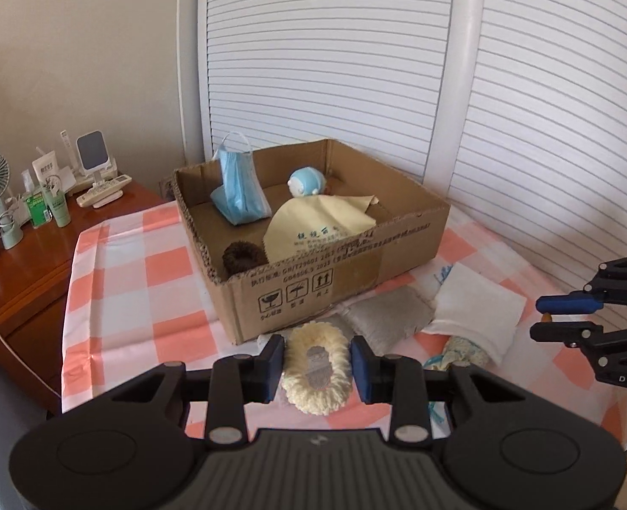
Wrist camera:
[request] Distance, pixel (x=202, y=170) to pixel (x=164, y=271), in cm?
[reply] Straight-line distance, pixel (x=202, y=170) to pixel (x=164, y=271): 15.0 cm.
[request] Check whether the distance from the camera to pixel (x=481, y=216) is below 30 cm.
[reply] no
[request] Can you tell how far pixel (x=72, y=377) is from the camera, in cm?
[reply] In this image, the depth of pixel (x=72, y=377) is roughly 21.3 cm.
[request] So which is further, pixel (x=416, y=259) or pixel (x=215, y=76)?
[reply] Of pixel (x=416, y=259) and pixel (x=215, y=76), the camera is farther from pixel (x=215, y=76).
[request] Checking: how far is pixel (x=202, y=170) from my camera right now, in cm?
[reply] Pixel (x=202, y=170) lies at roughly 40.0 cm from the camera.
